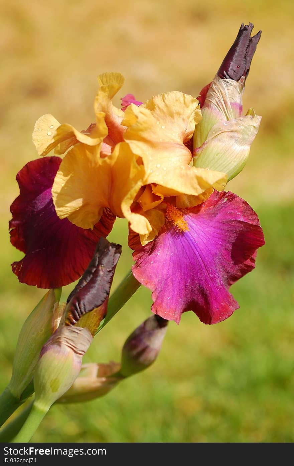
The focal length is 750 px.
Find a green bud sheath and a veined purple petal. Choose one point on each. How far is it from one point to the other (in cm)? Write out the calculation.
Green bud sheath: at (34, 340), depth ~ 38.6 cm
Veined purple petal: at (199, 258), depth ~ 38.2 cm
Difference in the image plane ~ 9.5 cm
Depth difference = 38.6 - 38.2 = 0.4 cm
Straight-line distance = sqrt(difference in the image plane**2 + depth difference**2) = sqrt(9.5**2 + 0.4**2) = 9.5 cm
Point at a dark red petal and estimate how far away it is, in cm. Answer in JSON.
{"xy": [48, 231], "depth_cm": 39.9}
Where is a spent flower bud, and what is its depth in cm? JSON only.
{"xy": [226, 112], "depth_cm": 37.9}
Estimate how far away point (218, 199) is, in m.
0.388
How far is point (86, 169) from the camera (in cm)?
36.6
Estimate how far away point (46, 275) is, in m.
0.392
